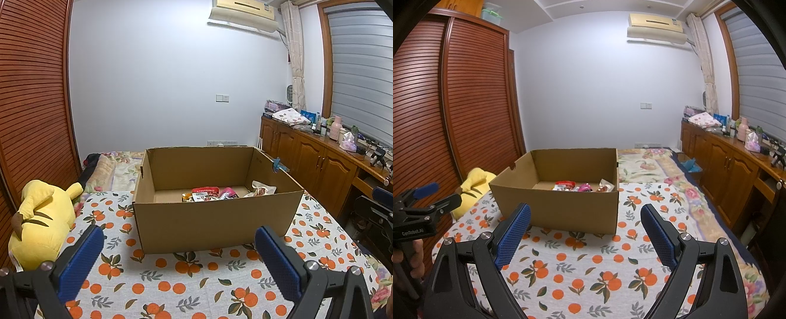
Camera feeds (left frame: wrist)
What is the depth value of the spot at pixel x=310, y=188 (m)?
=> 1.505 metres.
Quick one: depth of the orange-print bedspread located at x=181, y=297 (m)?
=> 0.220 metres.
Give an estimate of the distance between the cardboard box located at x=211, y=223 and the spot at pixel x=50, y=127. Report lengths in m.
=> 1.040 metres.
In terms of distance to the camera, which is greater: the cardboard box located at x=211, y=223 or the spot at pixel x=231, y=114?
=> The spot at pixel x=231, y=114.
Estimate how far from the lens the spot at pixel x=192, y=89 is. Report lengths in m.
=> 2.070 metres.
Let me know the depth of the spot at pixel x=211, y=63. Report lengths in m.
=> 1.983 metres.
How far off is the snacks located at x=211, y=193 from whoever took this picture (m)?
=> 0.448 metres.
